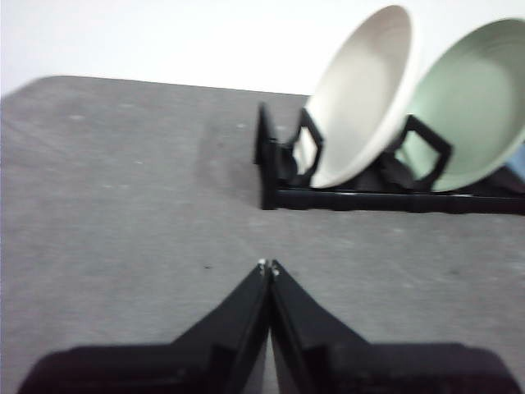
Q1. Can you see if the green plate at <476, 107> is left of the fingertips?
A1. no

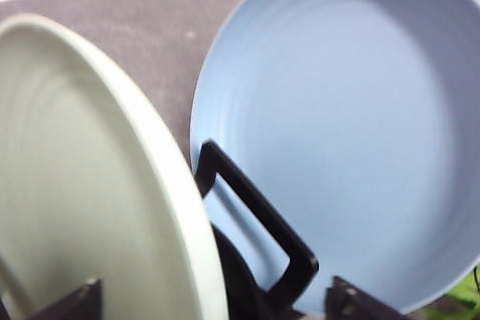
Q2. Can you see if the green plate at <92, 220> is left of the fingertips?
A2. yes

